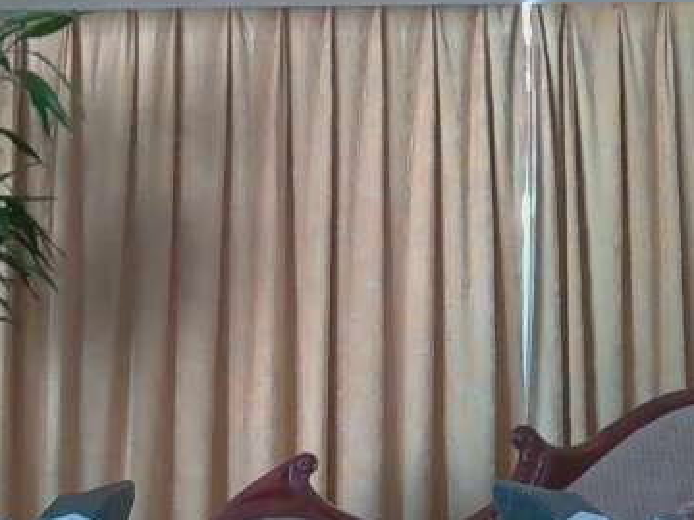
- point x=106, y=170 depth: 2.5 meters
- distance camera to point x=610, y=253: 2.6 meters
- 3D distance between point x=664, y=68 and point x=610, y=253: 0.7 meters
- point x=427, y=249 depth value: 2.5 meters
